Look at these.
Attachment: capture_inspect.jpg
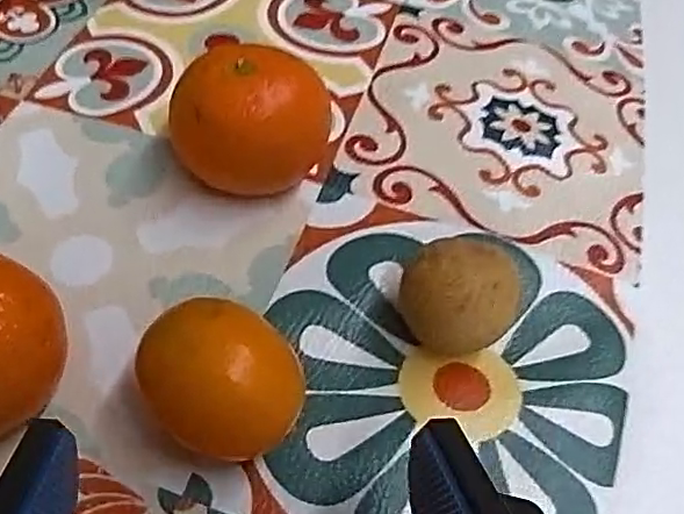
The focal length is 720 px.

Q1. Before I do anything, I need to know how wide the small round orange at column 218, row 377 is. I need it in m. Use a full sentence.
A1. The small round orange at column 218, row 377 measures 0.034 meters across.

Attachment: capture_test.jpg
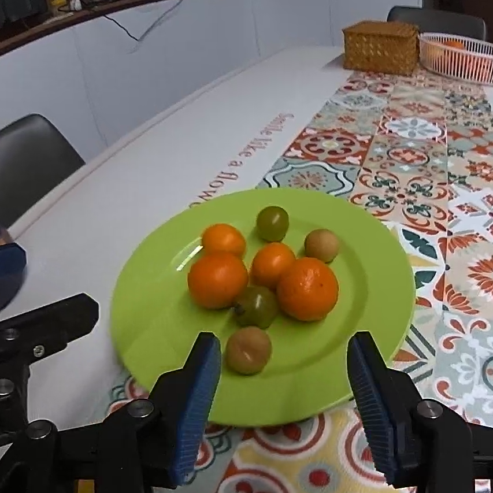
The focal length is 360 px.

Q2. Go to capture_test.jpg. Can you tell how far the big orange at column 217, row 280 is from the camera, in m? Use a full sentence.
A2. Along the camera's viewing axis, the big orange at column 217, row 280 is 0.228 meters out.

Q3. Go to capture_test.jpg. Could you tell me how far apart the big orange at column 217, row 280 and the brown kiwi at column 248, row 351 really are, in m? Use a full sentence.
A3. The distance from the big orange at column 217, row 280 to the brown kiwi at column 248, row 351 is 0.053 meters.

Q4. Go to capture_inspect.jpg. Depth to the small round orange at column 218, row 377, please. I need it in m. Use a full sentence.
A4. From the look of it, the small round orange at column 218, row 377 is 0.133 meters from the camera.

